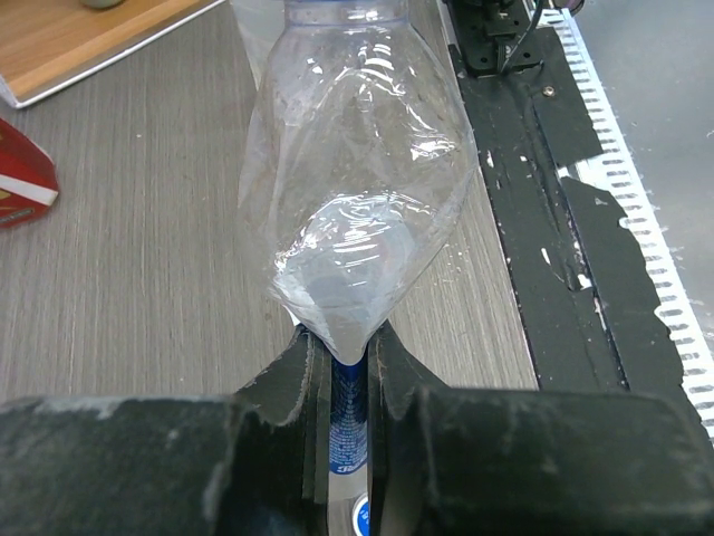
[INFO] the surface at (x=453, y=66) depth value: 16in
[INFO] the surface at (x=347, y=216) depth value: 4in
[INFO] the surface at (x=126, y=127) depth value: 15in
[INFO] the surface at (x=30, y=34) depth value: 16in
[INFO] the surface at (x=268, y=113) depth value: 4in
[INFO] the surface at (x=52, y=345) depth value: 13in
